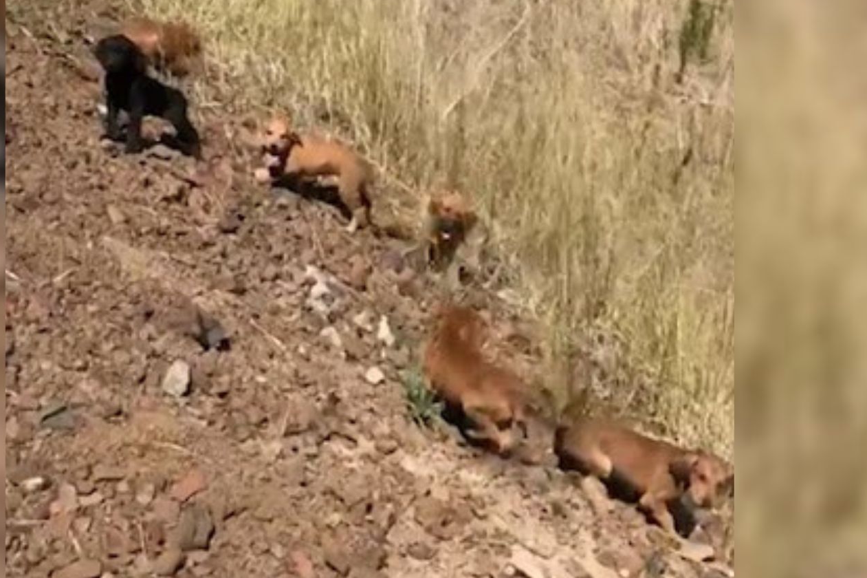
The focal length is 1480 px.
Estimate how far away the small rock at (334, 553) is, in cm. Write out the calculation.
Endpoints: (321, 539), (349, 571)
Actual span ≈ 4.6 cm
Span in pixels = sqrt((349 - 321)^2 + (571 - 539)^2) = 43 px
Depth = focal length * actual span / span in pixels = 1480 * 4.6 / 43 = 158.3 cm
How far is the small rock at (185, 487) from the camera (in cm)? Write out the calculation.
Endpoints: (171, 498), (204, 474)
Actual span ≈ 4.4 cm
Span in pixels = sqrt((204 - 171)^2 + (498 - 474)^2) = 41 px
Depth = focal length * actual span / span in pixels = 1480 * 4.4 / 41 = 158.8 cm
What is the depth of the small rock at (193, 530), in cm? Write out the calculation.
Endpoints: (196, 503), (196, 550)
Actual span ≈ 4.9 cm
Span in pixels = 550 - 503 = 47 px
Depth = focal length * actual span / span in pixels = 1480 * 4.9 / 47 = 154.3 cm
